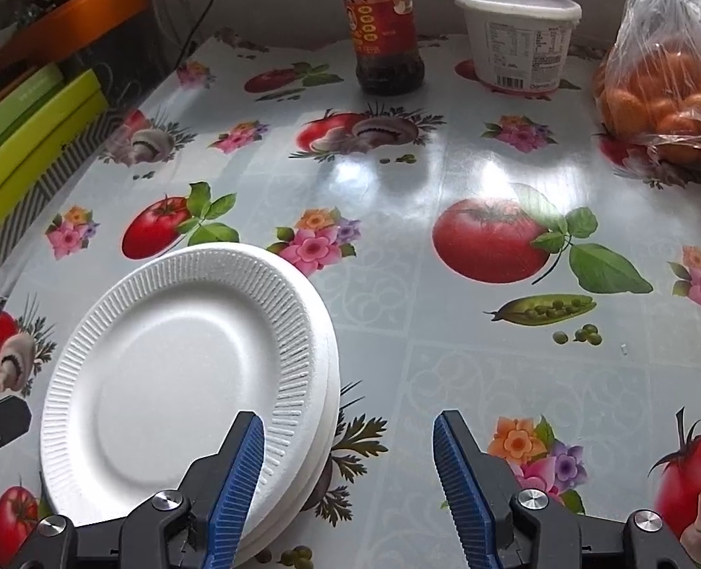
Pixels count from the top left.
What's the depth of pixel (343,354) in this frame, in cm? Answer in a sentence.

The distance between the lens and pixel (343,354) is 19.3 cm.

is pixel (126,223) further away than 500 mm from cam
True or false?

false

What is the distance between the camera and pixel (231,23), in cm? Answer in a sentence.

The camera is separated from pixel (231,23) by 51.0 cm.

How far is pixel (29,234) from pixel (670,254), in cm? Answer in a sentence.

As the crow flies, pixel (29,234) to pixel (670,254) is 60.3 cm.

